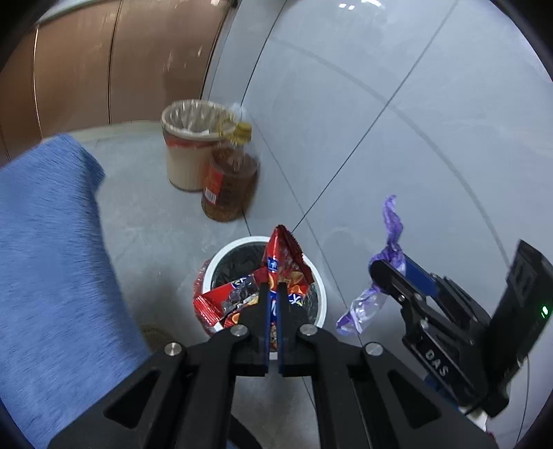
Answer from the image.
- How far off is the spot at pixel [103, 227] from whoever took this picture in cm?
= 55.3
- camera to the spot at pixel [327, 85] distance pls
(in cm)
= 35.1
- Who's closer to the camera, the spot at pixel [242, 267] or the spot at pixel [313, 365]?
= spot at pixel [313, 365]
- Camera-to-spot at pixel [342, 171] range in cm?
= 36.3
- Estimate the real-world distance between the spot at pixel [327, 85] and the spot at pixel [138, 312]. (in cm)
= 73.1
